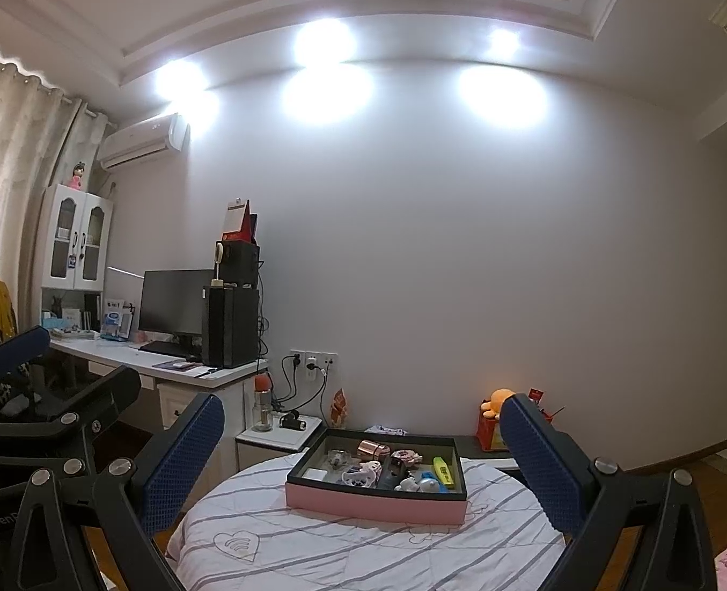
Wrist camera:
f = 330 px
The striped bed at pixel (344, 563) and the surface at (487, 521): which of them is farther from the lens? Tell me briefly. The surface at (487, 521) is the more distant one.
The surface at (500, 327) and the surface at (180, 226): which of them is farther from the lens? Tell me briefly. The surface at (180, 226) is the more distant one.
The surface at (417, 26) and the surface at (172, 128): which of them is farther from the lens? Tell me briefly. The surface at (172, 128) is the more distant one.
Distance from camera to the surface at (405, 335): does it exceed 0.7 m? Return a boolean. True
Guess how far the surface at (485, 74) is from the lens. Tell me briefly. 1.61 m.
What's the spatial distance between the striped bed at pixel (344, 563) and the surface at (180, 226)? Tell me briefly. I'd say 2.03 m.
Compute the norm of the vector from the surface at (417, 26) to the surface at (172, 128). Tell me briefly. ~1.66 m
